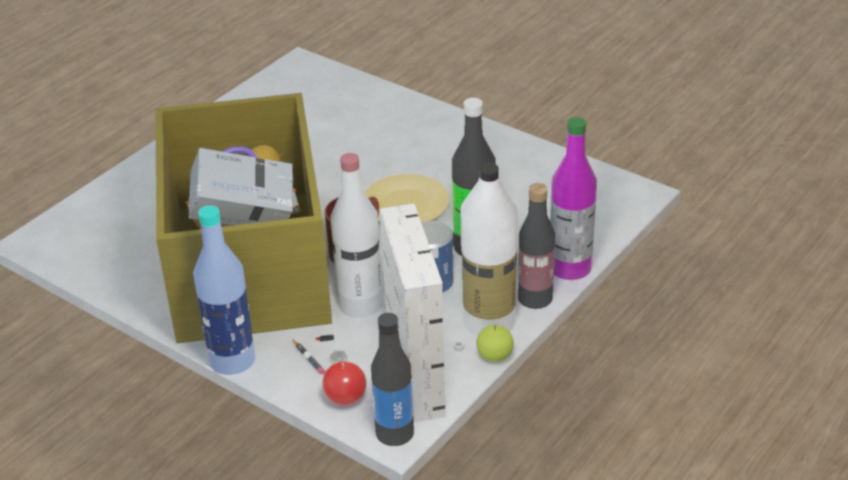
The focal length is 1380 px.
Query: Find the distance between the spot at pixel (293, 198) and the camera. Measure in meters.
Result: 2.39 m
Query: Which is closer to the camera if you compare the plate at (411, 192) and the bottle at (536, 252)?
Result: The bottle
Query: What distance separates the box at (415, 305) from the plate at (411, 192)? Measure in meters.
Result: 0.63 m
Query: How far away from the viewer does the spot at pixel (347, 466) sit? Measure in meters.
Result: 2.94 m
